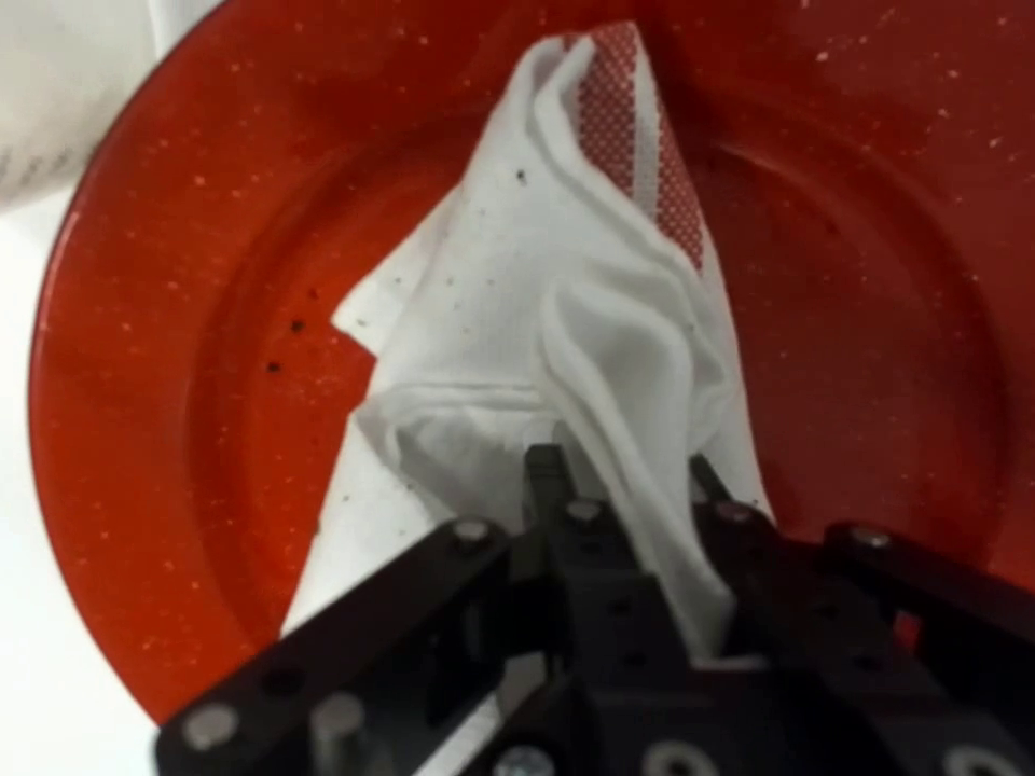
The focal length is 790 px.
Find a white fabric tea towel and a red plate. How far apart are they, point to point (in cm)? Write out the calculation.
White fabric tea towel: at (540, 314), depth ≈ 15.2 cm
Red plate: at (914, 136), depth ≈ 15.5 cm
Difference across the image ≈ 8.2 cm
Depth difference = 15.5 - 15.2 = 0.3 cm
Straight-line distance = √(difference across the image² + depth difference²) = √(8.2² + 0.3²) = 8.2 cm
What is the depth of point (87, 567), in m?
0.197
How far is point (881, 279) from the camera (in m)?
0.173
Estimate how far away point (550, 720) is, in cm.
8.8
